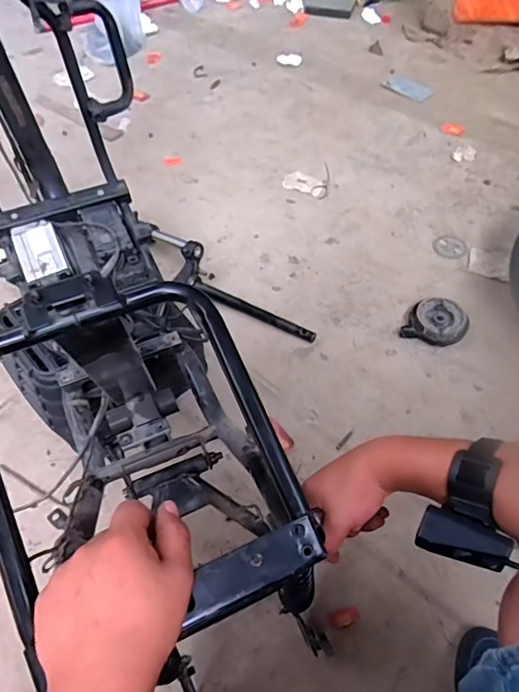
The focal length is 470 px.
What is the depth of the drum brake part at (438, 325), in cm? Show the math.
Opposite edges: (399, 328), (469, 328)
True size ≈ 15.9 cm
Size in pixels = 469 - 399 = 70 px
Depth = focal length · true size / size in pixels = 470 · 15.9 / 70 = 106.8 cm
